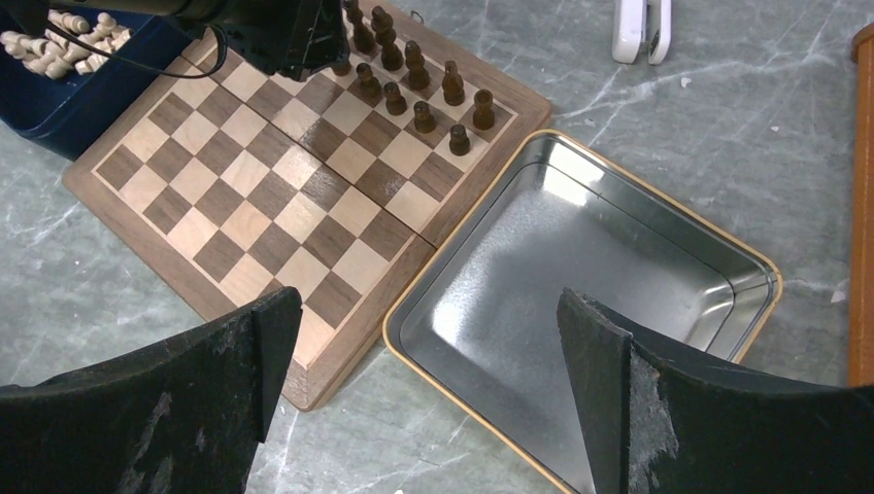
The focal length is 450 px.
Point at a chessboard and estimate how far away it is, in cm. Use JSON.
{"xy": [271, 182], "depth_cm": 34.4}
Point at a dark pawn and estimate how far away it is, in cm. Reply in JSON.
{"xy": [396, 102], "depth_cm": 34.0}
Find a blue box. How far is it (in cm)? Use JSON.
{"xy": [59, 112], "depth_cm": 33.9}
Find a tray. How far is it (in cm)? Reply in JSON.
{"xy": [569, 225], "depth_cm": 33.7}
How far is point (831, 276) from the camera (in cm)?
31.5
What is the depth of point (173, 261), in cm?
33.5
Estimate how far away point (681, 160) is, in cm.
34.7
